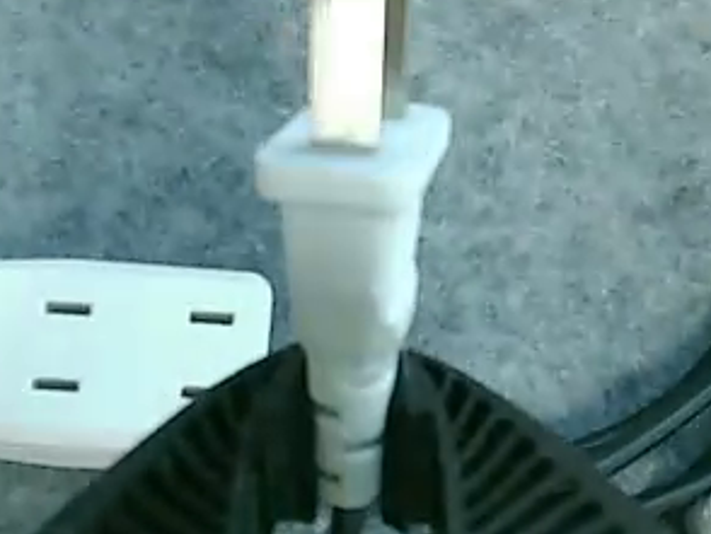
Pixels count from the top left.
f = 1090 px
How far off is the spot at (632, 293) from whoever took this picture?
Around 20.7cm.
What depth does the camera see the white two-prong plug @ (342, 216) at?
Around 10.2cm.
How far does the camera sit from the spot at (525, 85)?
Around 21.9cm.
How much further away from here is the outlet socket @ (97, 356) than the spot at (339, 221)?
Around 7.5cm.
For my depth test, please say which of the spot at (356, 119) and the spot at (64, 283) is the farther object.
The spot at (64, 283).
